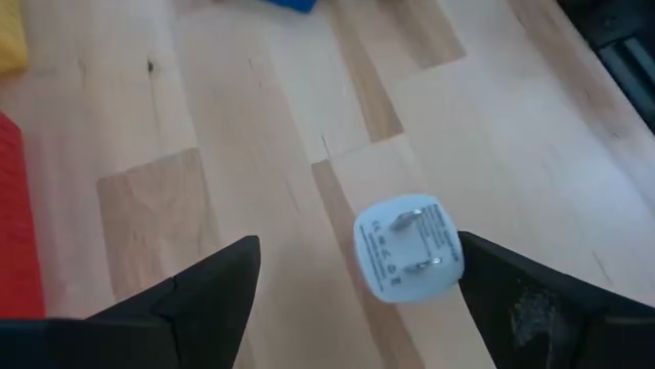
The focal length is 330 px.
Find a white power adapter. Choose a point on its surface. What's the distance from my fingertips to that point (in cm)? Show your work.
Where the fingertips would meet: at (360, 245), depth ≈ 11.0 cm
White power adapter: at (407, 246), depth ≈ 9.5 cm
Forward = object depth - fingertip depth = 9.5 - 11.0 = -1.5 cm
Right of the fingertips ≈ 1.2 cm
Down from the fingertips ≈ -0.2 cm
Total distance = √(forward² + right² + down²) = √((-1.5)² + 1.2² + (-0.2)²) = 1.9 cm
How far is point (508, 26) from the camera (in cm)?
16.0
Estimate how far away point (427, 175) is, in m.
0.14
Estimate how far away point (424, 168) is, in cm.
14.0
